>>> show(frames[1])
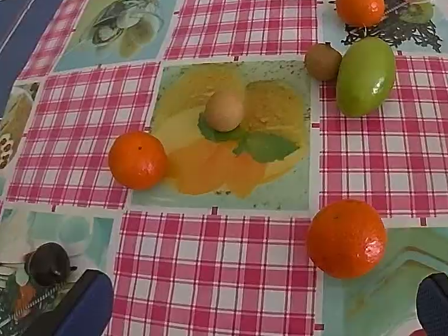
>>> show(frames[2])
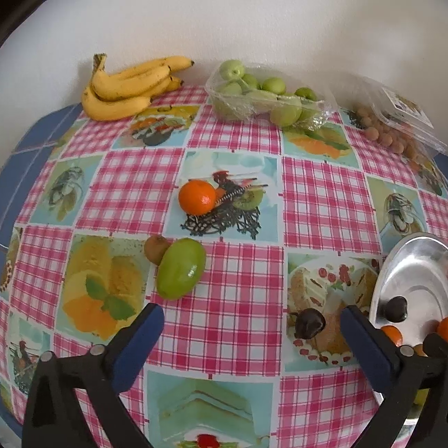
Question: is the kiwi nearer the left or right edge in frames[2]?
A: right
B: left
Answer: B

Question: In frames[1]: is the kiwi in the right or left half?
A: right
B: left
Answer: A

